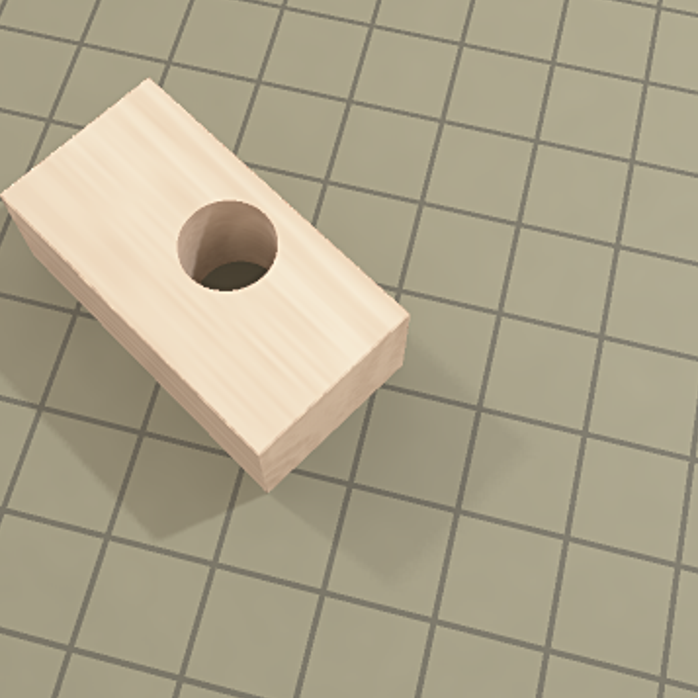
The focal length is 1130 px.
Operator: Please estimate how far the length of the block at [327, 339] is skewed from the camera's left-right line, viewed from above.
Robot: 45 degrees
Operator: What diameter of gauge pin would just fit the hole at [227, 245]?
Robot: 0.03 m
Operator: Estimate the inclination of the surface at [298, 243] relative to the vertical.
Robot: 90 degrees
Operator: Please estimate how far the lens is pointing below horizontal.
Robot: 69 degrees
